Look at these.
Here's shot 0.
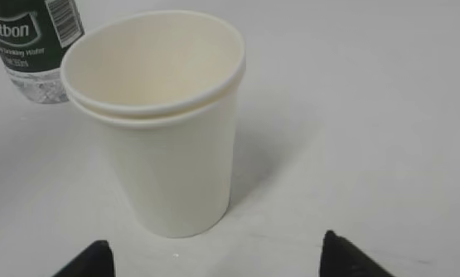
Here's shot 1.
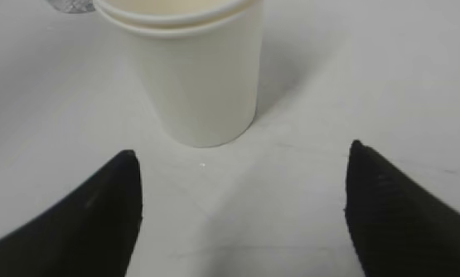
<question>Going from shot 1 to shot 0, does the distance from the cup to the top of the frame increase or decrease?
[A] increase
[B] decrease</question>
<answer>[A] increase</answer>
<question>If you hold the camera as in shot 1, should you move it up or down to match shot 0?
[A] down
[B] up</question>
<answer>[B] up</answer>
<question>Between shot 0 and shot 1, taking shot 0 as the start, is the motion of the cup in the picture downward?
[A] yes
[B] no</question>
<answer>[B] no</answer>
